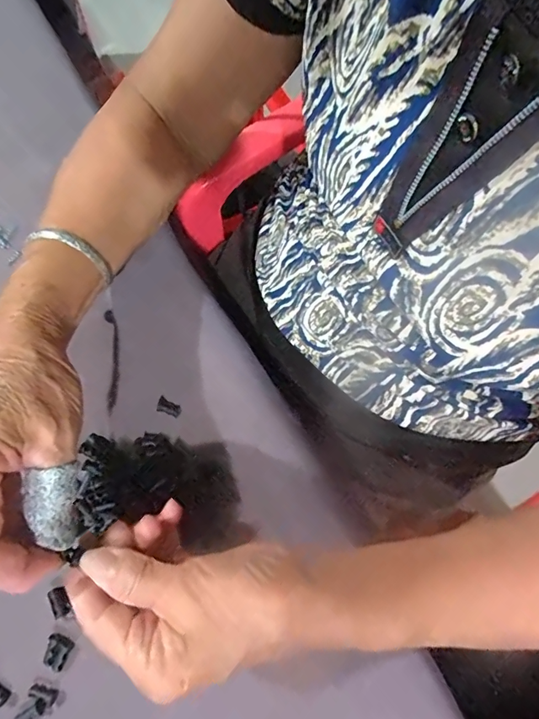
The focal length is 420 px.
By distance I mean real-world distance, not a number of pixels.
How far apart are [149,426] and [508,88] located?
0.926ft

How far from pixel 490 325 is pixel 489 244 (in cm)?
4.3

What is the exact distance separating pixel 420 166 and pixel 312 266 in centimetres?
11.8

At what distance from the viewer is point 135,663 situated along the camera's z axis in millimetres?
196

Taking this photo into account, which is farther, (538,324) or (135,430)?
(135,430)

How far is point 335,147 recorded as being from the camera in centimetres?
26.0

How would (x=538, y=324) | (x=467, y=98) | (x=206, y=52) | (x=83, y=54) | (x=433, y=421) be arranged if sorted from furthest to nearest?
(x=83, y=54)
(x=433, y=421)
(x=206, y=52)
(x=538, y=324)
(x=467, y=98)

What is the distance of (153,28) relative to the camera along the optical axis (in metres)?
1.69

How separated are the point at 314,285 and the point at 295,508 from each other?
16.2 cm

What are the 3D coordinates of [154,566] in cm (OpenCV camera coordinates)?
(-5.7, 10.4, 21.4)

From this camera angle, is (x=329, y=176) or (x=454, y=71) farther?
(x=329, y=176)

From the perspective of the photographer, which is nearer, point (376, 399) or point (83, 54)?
point (376, 399)

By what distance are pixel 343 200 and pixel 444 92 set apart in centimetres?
9.1

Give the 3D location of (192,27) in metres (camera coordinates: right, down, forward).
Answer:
(-0.048, -0.207, 0.263)

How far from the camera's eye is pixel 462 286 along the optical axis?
0.728 feet

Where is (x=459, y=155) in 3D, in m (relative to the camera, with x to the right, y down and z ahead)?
(0.089, -0.096, 0.197)

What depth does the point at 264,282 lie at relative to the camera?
1.176 ft

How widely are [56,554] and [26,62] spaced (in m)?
1.05

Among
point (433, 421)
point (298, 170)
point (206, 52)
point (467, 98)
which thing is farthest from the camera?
point (298, 170)

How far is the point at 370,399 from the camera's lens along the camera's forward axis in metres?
0.32

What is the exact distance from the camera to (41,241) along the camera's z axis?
0.25m

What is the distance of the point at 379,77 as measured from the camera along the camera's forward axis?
21.1 cm

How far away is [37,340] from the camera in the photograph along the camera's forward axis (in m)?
0.22
